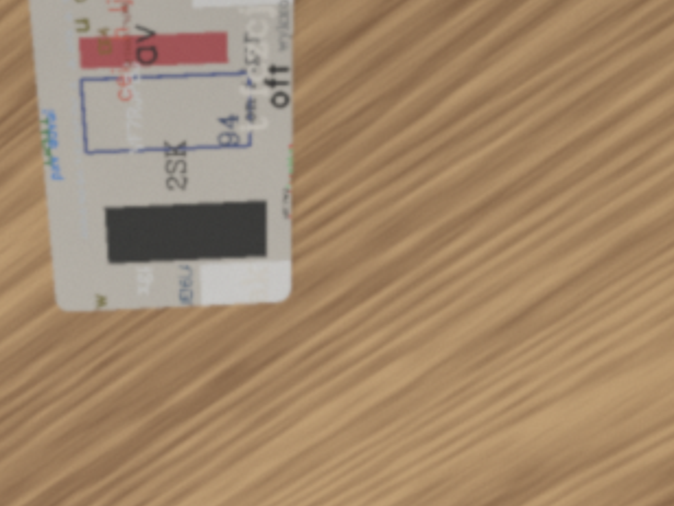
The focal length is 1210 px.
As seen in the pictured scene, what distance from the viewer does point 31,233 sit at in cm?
26.4

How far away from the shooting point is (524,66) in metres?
0.265

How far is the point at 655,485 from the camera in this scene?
321 millimetres

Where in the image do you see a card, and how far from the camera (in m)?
[165, 112], 0.256 m

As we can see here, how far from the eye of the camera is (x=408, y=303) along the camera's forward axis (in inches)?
11.27

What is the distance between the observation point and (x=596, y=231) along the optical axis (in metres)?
0.285

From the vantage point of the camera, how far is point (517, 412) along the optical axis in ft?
0.999

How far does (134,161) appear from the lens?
0.851 ft
